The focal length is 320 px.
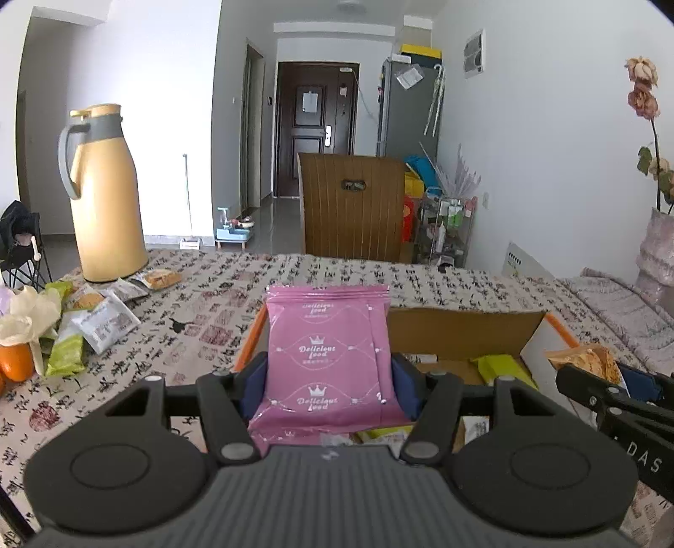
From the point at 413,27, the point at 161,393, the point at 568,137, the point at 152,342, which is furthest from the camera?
the point at 413,27

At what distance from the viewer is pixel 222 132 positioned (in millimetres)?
2531

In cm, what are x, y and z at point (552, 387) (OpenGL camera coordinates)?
(24.3, -11.6, -27.1)

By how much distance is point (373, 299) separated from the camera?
15.6cm

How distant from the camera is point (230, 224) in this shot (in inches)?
108.02

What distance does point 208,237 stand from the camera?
269.4cm

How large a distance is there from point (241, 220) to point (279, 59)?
2.767m

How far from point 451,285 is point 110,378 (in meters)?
0.531

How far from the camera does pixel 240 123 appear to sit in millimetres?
2942

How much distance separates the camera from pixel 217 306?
42.3 centimetres

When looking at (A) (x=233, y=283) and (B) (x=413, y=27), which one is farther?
(B) (x=413, y=27)

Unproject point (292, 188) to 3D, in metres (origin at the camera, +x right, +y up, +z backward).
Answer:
(-0.574, 1.398, -4.550)

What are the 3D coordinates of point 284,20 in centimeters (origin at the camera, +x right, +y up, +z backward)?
(-64.2, 355.7, -314.0)

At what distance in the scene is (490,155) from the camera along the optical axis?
162.5cm

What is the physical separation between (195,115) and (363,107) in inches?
105.58

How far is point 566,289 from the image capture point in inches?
21.41

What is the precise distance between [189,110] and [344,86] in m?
2.627

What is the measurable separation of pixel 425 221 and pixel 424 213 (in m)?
0.070

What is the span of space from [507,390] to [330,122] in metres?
4.740

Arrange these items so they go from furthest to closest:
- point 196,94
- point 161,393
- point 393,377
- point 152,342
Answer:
point 196,94, point 152,342, point 393,377, point 161,393

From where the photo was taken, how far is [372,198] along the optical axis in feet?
3.592

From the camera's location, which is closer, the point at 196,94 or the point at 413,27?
the point at 196,94

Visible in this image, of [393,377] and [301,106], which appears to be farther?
[301,106]
